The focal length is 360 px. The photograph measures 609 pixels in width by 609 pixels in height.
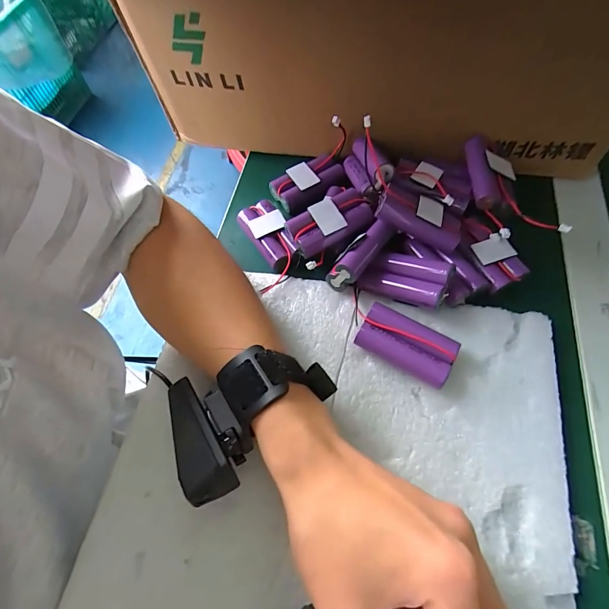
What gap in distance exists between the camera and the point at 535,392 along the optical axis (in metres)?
0.242

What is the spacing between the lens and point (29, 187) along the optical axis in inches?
7.27

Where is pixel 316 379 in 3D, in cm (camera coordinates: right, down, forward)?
(0.7, 4.6, 22.1)

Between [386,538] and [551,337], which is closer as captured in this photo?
[386,538]

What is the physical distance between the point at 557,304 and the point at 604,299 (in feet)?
0.157

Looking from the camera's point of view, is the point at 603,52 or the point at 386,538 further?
the point at 603,52

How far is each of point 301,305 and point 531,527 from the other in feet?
0.655

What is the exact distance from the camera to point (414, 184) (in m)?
0.295

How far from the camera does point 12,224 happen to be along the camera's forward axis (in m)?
0.188

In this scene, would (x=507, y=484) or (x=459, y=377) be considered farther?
(x=459, y=377)

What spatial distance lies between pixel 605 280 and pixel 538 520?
19.6 cm

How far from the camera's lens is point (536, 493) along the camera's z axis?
0.709 ft

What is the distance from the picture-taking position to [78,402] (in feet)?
0.803

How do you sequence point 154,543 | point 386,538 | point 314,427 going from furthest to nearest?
point 154,543 → point 314,427 → point 386,538

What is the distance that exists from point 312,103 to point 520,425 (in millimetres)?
282

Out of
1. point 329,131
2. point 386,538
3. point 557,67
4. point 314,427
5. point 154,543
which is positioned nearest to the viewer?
point 386,538

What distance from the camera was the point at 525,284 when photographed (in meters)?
0.278

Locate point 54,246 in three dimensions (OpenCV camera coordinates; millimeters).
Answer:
(-145, -33, 209)

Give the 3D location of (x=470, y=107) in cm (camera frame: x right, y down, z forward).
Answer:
(12.5, -14.8, 27.3)

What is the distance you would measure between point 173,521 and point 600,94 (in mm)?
411

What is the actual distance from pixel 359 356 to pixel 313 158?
20.5 centimetres

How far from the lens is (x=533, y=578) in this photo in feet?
0.650

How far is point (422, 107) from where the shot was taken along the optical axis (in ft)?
0.898
